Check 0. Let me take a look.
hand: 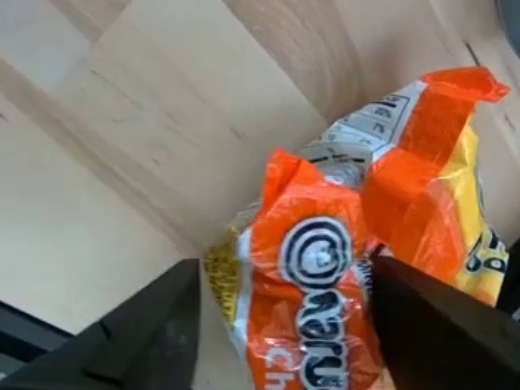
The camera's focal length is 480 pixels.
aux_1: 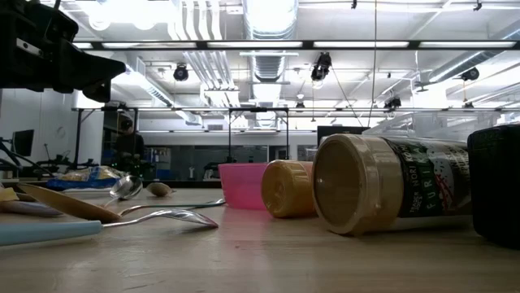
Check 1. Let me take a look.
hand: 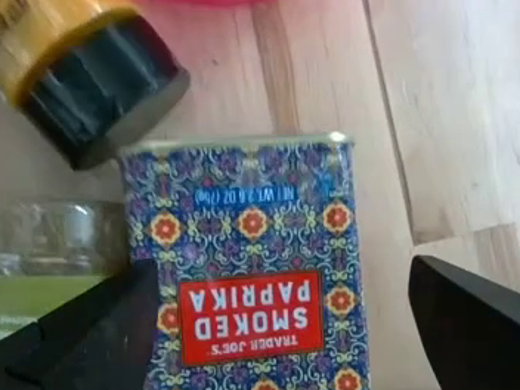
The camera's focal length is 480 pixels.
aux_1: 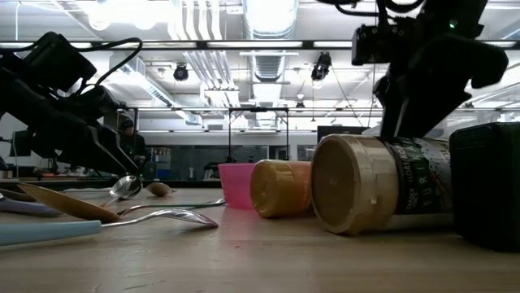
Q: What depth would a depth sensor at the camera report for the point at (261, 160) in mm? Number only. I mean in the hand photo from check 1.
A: 122
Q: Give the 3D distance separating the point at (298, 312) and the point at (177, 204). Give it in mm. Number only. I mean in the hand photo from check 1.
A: 41
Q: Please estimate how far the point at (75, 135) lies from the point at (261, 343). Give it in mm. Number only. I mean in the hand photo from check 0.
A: 70
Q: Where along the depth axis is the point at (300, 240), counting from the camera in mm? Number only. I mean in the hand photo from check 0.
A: 84
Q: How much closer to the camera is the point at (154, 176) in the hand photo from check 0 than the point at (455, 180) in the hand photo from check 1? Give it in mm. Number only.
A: 52
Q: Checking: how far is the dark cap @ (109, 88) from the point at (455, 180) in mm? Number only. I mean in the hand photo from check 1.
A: 131
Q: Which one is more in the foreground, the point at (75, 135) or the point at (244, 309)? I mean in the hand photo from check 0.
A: point at (244, 309)
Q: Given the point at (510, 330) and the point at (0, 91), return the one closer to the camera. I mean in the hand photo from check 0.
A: point at (510, 330)
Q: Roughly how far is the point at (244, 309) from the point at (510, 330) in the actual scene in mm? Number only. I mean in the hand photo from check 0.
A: 44
